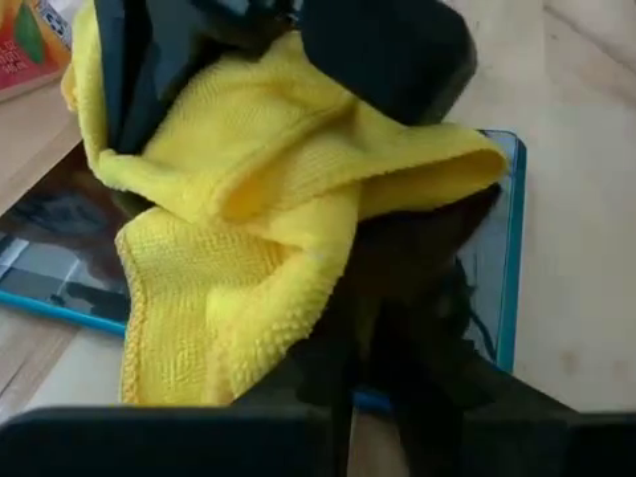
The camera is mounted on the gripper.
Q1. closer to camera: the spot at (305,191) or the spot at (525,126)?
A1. spot at (305,191)

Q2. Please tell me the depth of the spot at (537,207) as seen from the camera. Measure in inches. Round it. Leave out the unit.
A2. 5

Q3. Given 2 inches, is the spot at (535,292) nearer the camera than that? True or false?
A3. false

